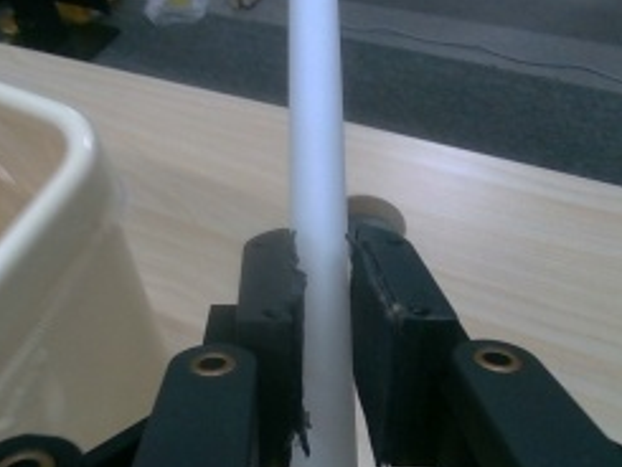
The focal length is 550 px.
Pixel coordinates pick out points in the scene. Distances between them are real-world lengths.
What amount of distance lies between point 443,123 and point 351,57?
0.345m

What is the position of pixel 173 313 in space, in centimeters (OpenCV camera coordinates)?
(-7.4, 4.3, 29.1)

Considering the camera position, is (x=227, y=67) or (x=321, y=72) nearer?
(x=321, y=72)

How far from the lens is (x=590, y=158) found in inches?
49.35

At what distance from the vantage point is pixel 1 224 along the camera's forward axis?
0.241m

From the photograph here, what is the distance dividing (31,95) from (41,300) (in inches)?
2.80

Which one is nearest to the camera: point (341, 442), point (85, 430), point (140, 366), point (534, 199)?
point (341, 442)

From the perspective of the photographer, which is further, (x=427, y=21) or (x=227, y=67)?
(x=427, y=21)

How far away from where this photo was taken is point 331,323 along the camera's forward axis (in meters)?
0.091

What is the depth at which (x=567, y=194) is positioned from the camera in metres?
0.338

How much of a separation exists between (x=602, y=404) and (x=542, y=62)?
4.637 feet

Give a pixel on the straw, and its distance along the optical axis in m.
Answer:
(318,158), 0.103 m

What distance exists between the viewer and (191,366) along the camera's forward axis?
6.6cm

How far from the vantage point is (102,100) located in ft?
1.344

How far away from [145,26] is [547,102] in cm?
113.5

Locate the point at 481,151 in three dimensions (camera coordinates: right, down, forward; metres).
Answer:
(0.381, -0.186, 1.275)

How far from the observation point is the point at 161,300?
296mm

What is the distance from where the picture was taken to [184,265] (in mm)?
311
